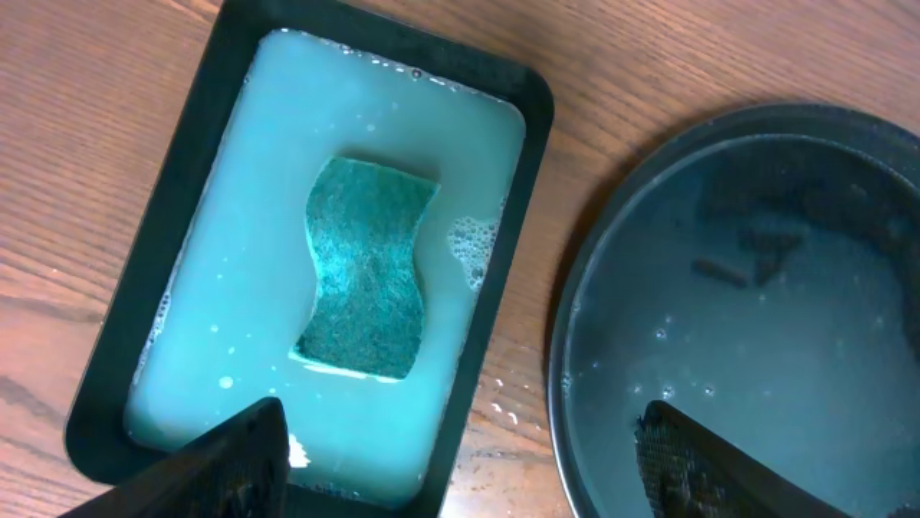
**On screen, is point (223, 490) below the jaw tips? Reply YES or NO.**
YES.

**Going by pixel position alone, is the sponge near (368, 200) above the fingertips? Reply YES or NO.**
YES.

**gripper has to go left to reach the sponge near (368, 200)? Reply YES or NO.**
YES.

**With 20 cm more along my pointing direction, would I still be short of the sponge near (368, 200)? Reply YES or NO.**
NO.

